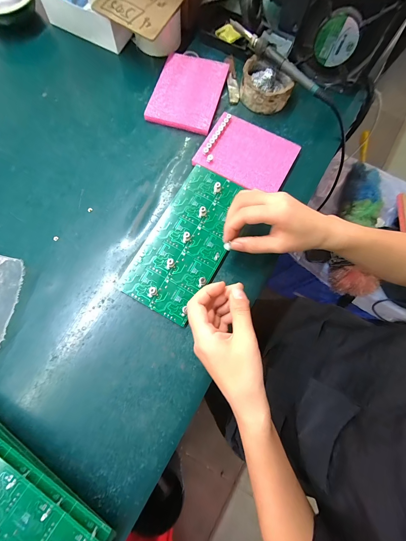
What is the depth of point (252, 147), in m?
0.354
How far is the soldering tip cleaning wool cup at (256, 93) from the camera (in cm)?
38.3
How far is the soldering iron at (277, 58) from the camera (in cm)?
36.1
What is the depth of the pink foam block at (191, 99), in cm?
39.3
